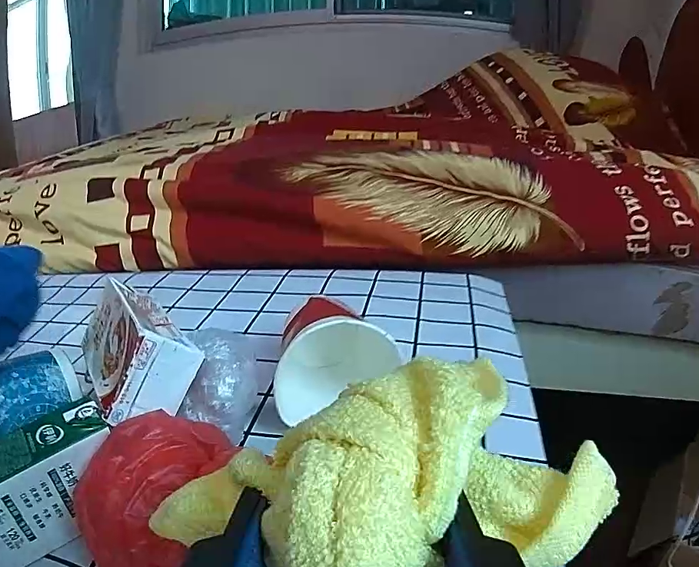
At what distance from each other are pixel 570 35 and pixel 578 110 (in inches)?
30.82

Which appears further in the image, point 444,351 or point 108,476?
point 444,351

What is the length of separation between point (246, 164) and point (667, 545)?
795mm

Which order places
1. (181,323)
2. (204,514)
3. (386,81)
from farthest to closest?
(386,81) > (181,323) > (204,514)

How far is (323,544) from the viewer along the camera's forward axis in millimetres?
83

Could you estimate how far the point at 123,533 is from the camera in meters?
0.149

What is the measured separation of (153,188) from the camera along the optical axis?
1.767 feet

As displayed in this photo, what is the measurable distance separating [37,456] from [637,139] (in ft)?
4.366

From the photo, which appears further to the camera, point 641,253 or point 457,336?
point 641,253

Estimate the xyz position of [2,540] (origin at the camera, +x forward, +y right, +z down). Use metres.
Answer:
(0.154, -0.168, 0.111)

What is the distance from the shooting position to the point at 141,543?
0.148 m

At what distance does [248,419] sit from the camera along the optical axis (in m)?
0.274

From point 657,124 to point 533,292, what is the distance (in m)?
0.947

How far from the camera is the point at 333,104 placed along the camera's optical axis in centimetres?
187.1

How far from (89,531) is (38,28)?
3.181 m

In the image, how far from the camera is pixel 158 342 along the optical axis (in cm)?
20.0

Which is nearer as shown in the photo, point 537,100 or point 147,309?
point 147,309

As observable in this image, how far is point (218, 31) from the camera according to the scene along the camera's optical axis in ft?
6.037

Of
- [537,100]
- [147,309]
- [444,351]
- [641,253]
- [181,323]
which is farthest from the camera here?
[537,100]

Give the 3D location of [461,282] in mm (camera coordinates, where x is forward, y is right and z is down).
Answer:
(460, 111, -3)

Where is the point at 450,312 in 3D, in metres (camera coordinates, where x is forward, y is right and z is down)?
(0.402, 0.087, 0.024)

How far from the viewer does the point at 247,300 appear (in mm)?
434

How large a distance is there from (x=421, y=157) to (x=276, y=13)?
5.435ft
